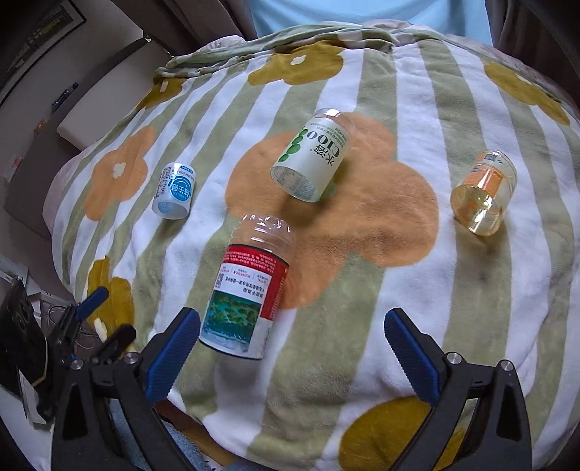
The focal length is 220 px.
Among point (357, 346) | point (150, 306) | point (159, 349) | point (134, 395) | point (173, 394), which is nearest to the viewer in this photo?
point (134, 395)

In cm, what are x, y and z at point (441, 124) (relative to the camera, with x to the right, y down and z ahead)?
(21.7, -17.7, 23.0)

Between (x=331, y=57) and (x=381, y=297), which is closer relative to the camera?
(x=381, y=297)

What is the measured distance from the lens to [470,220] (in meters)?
0.17

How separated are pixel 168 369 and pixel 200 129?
18.92 inches

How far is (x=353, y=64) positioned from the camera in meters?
0.33

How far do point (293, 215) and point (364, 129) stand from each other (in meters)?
0.17

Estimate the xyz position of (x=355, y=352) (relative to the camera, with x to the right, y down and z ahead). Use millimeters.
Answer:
(54, 87, 164)

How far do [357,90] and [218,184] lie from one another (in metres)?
0.29

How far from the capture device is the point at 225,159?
0.34 meters

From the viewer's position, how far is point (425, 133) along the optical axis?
23.2cm

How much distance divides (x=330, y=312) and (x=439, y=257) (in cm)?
11.4

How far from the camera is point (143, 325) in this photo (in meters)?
0.27

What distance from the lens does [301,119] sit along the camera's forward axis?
0.32 metres

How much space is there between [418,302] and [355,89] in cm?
36.1

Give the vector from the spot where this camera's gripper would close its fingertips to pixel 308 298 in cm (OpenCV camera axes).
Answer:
(1.6, 1.2, 7.7)

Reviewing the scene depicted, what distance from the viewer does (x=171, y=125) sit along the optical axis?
45.6 cm

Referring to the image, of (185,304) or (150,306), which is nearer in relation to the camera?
(185,304)

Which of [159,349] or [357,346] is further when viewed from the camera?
[357,346]

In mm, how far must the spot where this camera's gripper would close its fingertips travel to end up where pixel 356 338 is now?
78

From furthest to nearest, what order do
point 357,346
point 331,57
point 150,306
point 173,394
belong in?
1. point 331,57
2. point 150,306
3. point 173,394
4. point 357,346

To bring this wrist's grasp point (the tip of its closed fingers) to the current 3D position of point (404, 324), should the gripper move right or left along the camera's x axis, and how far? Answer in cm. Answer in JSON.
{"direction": "right", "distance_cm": 5.3}

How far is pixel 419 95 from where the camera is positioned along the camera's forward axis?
0.838 feet

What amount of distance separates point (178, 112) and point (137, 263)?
0.43 meters

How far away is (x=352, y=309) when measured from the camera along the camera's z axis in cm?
18.4

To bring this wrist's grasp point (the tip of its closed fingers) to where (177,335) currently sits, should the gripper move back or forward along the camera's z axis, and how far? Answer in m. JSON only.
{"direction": "back", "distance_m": 0.043}

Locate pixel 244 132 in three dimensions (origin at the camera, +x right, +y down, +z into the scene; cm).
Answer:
(-8.2, -20.3, 35.2)
